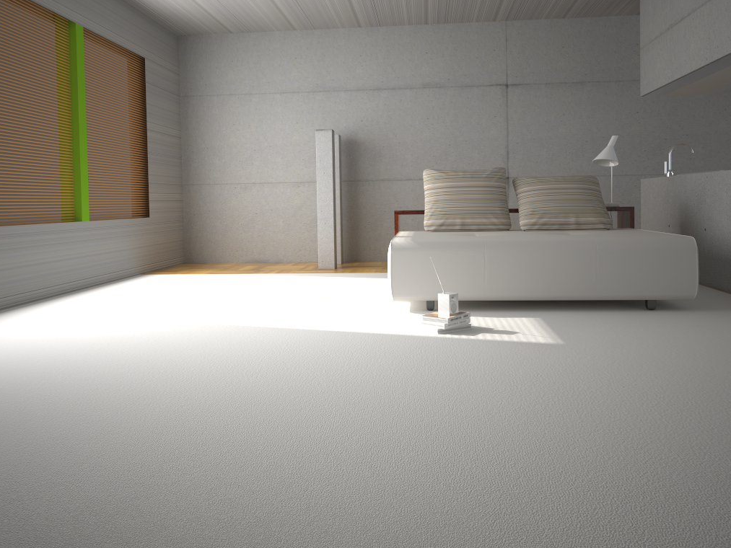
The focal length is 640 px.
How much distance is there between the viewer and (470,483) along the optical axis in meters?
1.86

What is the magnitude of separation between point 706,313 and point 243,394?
3.30 metres

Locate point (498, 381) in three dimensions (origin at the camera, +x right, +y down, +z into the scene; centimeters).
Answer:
(59, 47, 288)

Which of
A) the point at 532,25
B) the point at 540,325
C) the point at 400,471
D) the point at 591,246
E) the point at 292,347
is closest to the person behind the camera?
the point at 400,471

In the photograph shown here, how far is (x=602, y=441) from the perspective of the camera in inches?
84.8

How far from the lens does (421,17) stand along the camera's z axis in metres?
7.89

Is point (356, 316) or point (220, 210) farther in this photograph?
point (220, 210)

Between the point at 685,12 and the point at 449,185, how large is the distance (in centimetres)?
279

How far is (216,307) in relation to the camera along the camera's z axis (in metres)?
5.03

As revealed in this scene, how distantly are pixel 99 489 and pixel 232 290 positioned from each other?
13.6 ft

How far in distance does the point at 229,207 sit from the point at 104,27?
290cm

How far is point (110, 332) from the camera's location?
13.5 ft

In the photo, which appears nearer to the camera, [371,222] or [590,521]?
[590,521]

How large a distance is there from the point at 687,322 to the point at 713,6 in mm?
3019

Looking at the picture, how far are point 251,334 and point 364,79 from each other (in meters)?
5.36

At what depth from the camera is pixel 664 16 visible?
21.0 feet

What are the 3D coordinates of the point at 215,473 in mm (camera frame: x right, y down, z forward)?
(-450, 595, 1965)

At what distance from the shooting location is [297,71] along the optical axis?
27.7 feet

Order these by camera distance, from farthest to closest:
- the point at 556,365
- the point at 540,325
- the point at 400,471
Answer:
the point at 540,325
the point at 556,365
the point at 400,471

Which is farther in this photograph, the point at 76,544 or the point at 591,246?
the point at 591,246

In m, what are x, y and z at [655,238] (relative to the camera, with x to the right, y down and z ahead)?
(2.03, -0.25, 4.47)

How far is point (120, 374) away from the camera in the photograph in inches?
122

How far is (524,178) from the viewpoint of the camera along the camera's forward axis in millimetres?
5996
